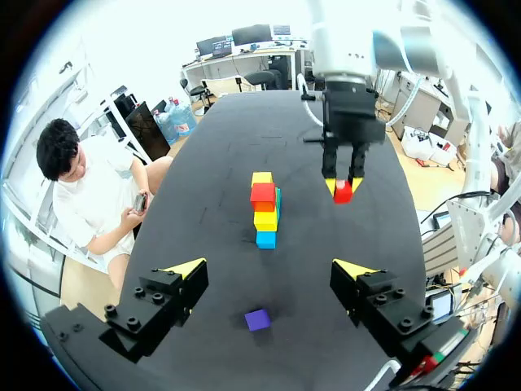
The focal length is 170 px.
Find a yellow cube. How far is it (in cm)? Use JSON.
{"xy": [264, 220], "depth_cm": 23.8}
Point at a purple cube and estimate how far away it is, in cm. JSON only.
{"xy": [257, 319], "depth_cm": 21.2}
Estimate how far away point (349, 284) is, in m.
0.073
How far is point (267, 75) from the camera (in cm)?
136.0
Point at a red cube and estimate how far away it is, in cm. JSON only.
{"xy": [263, 199], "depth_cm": 22.2}
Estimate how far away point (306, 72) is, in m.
2.061
